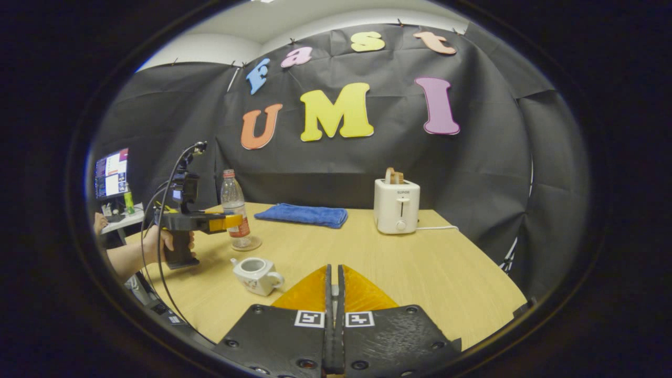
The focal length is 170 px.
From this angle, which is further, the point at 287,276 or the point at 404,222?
the point at 404,222

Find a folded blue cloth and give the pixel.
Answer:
[304,214]

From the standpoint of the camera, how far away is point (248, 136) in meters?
0.832

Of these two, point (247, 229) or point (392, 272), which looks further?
point (247, 229)

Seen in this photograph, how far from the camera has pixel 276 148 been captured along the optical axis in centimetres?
77.5

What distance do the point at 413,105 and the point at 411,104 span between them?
10 millimetres

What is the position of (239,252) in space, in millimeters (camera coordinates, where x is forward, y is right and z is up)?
(353, -251, -173)

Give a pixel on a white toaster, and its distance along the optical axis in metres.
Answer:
(397, 207), 0.436 metres

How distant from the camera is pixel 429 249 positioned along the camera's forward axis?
0.354 meters

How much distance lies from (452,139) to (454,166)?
0.118m

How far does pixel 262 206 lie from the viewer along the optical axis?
2.635 feet

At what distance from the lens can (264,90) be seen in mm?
809

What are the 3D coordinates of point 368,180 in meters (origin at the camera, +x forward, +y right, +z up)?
(0.663, 0.123, 0.058)

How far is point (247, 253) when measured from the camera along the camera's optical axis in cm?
35.7

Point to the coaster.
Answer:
[255, 244]

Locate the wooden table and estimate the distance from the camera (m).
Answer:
[420,272], 0.269 m

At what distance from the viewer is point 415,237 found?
43.4 centimetres

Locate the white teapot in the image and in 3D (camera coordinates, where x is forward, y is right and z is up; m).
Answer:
[254,272], at (0.203, -0.123, -0.135)

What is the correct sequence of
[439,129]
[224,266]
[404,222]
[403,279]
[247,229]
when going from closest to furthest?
[403,279] < [224,266] < [247,229] < [404,222] < [439,129]

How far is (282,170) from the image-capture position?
2.538 feet

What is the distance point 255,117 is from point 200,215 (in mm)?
841

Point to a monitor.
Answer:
[110, 174]

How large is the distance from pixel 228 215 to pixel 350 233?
345 millimetres
